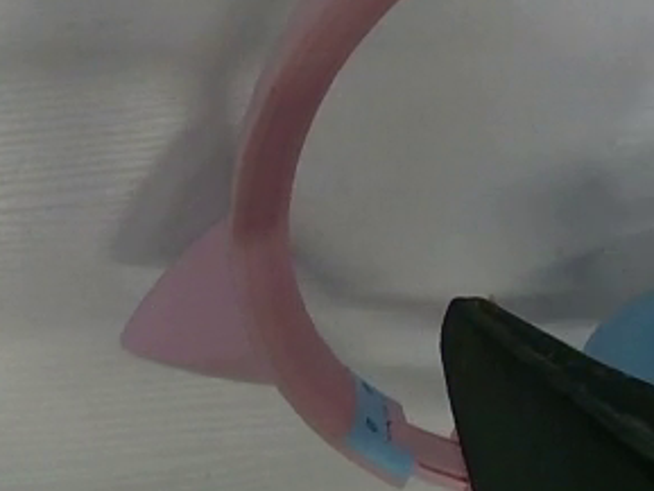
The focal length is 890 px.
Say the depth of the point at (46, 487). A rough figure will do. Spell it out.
twenty-nine centimetres
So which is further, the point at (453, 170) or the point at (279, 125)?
the point at (453, 170)
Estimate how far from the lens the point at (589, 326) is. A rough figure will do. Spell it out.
thirty-two centimetres
